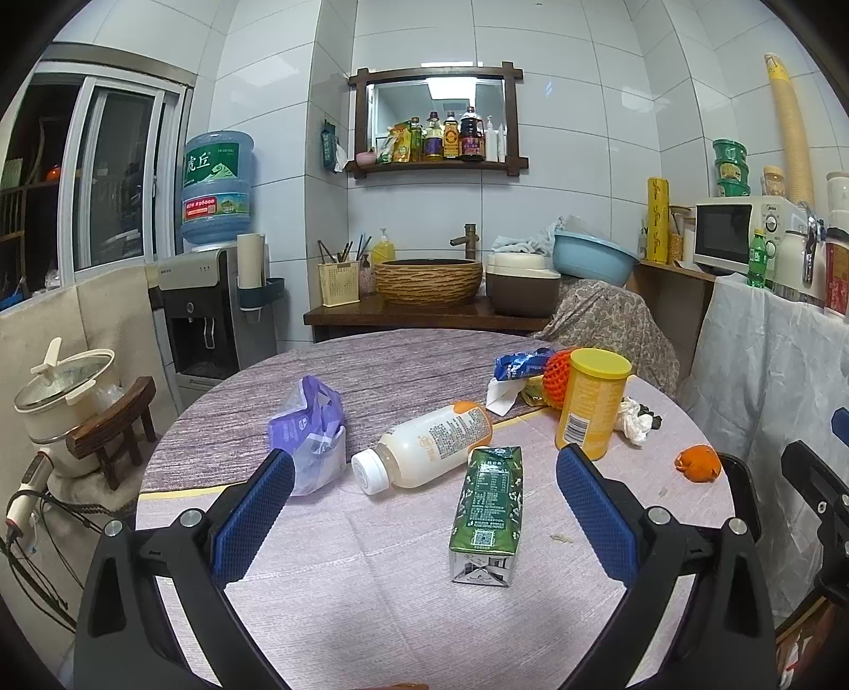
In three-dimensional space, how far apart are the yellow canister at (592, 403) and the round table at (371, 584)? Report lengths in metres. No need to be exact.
It comes to 0.26 m.

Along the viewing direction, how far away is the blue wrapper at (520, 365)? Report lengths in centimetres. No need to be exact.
Roughly 39 cm from the viewpoint.

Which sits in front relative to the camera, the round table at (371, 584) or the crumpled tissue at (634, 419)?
The round table is in front.

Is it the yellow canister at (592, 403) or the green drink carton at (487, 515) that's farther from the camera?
The yellow canister, I'd say.

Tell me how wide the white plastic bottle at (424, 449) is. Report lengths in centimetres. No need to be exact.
Best guess: 6 cm.

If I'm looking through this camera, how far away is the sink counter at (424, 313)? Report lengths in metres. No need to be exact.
That's 0.98 m.

